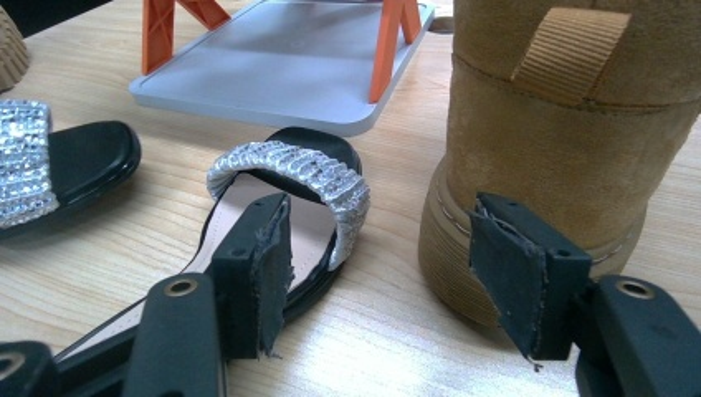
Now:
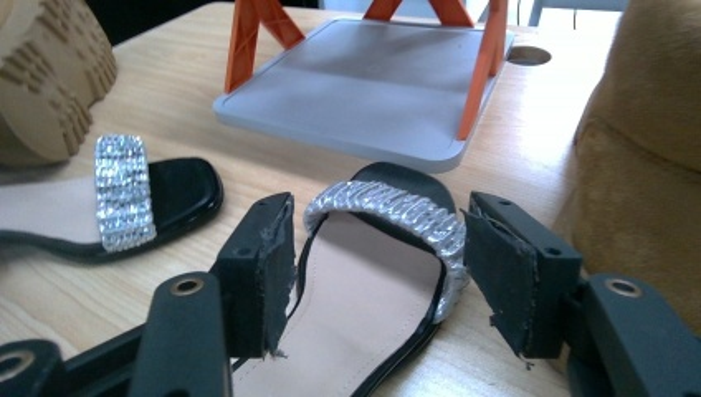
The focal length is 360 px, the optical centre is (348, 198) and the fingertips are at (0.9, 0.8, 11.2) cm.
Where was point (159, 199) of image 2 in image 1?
[63, 166]
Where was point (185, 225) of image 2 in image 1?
[94, 192]
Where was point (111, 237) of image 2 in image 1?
[0, 208]
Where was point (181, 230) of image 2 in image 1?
[89, 198]
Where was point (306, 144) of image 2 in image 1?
[224, 119]
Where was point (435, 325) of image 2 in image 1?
[330, 272]
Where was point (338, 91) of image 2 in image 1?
[258, 67]
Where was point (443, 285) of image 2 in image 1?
[336, 233]
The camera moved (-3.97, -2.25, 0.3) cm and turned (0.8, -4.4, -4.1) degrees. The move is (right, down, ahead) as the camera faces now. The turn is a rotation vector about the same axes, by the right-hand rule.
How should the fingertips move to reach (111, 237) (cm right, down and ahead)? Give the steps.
Match in image 1: (0, 208)
Lens distortion: small
Corrected for the turn = (0, 208) rotated by (-0.8, 4.4, 4.1) degrees = (50, 190)
Disparity in x = 50 - 111 = -61 px
Pixels from centre = 50 - 348 = -298 px
Depth = (focal length * move right - pixels from centre * move ahead) / disparity = (360 * (-3.97) - (-298) * 0.3) / (-61) = (-1429.2 - (-89.4)) / (-61) = -1339.8 / (-61) = 22.0 cm
Right of the camera = (x - centre x) * depth / focal length = (111 - 348) * 22.0 / 360 = -14.5 cm
Down from the camera = (y - centre y) * depth / focal length = (237 - 198) * 22.0 / 360 = 2.4 cm
Offset = (right, down, depth) - fingertips = (-14.5, 2.4, 22.0) - (0.9, 0.8, 11.2) = (-15.4, 1.6, 10.8) cm
Would closing now pinch that exact spot? no
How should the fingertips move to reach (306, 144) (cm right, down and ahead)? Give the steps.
Match in image 1: (224, 119)
Lens distortion: small
Corrected for the turn = (224, 119) rotated by (-0.8, 4.4, 4.1) degrees = (260, 118)
Disparity in x = 260 - 306 = -46 px
Pixels from centre = 260 - 348 = -88 px
Depth = (focal length * move right - pixels from centre * move ahead) / disparity = (360 * (-3.97) - (-88) * 0.3) / (-46) = (-1429.2 - (-26.4)) / (-46) = -1402.8 / (-46) = 30.5 cm
Right of the camera = (x - centre x) * depth / focal length = (306 - 348) * 30.5 / 360 = -3.6 cm
Down from the camera = (y - centre y) * depth / focal length = (144 - 198) * 30.5 / 360 = -4.6 cm
Offset = (right, down, depth) - fingertips = (-3.6, -4.6, 30.5) - (0.9, 0.8, 11.2) = (-4.5, -5.4, 19.3) cm
Would closing now pinch that exact spot? no
